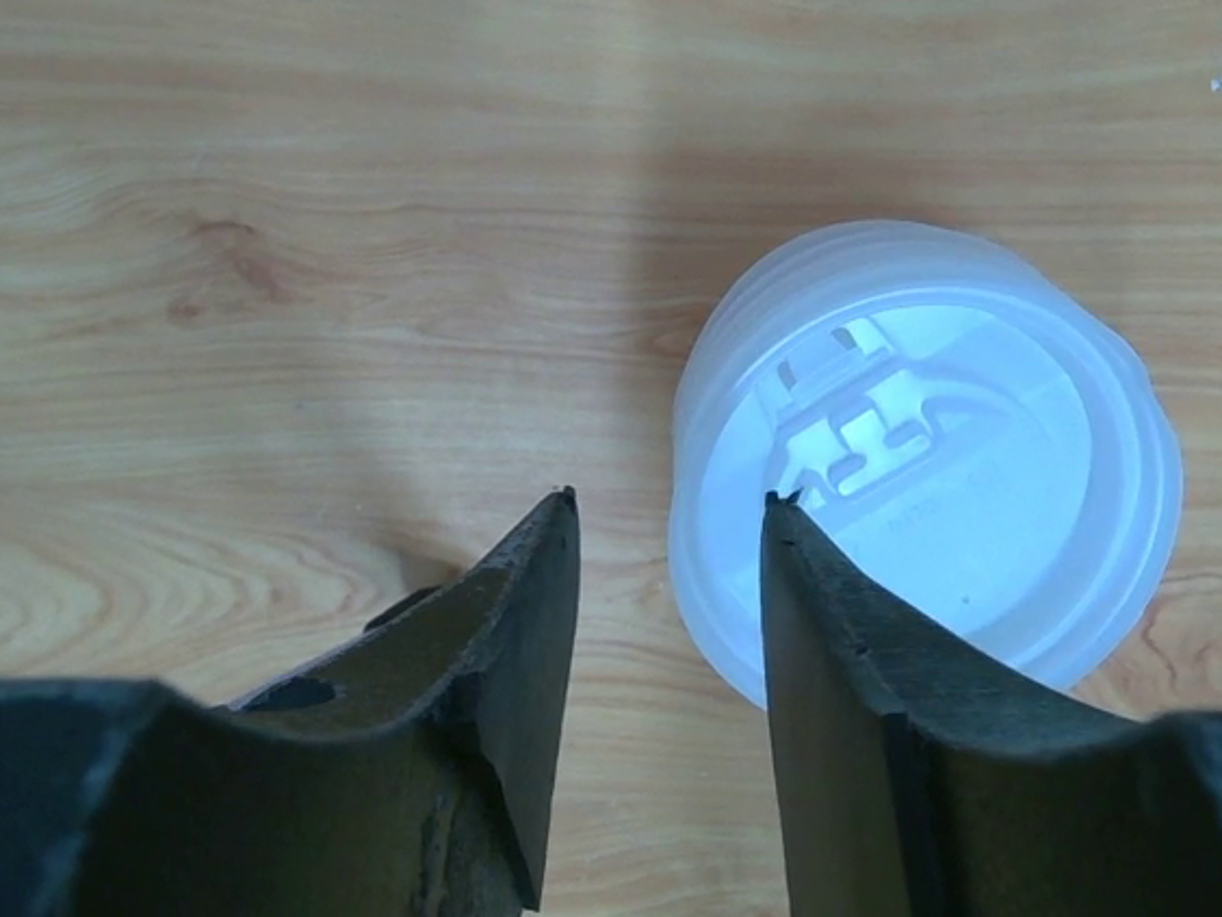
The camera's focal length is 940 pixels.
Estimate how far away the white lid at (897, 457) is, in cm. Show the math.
True span ~ 8.7 cm
Opposite edges: (677, 472), (1175, 440)
Span in the image = sqrt((1175 - 677)**2 + (472 - 440)**2) = 499 px
Distance from the camera = focal length * true span / span in the image = 940 * 8.7 / 499 = 16.4 cm
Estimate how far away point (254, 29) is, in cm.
20.6
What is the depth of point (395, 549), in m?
0.234
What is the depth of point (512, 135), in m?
0.211
